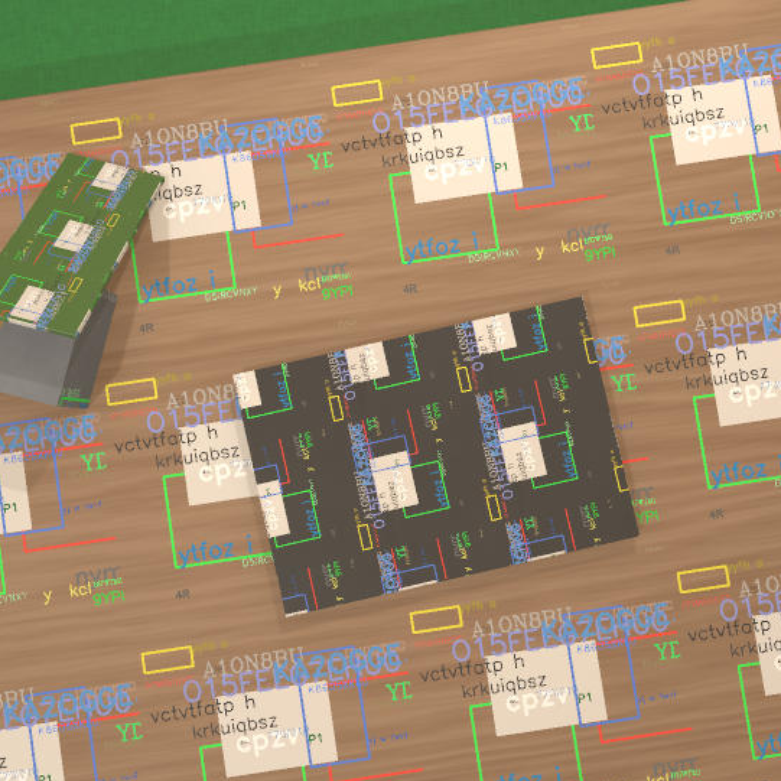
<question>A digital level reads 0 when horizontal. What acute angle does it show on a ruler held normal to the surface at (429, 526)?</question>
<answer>90 deg</answer>
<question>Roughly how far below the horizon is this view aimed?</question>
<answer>86 deg</answer>
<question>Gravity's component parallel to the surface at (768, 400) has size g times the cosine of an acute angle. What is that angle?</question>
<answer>90 deg</answer>
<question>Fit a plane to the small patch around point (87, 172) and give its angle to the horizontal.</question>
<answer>29 deg</answer>
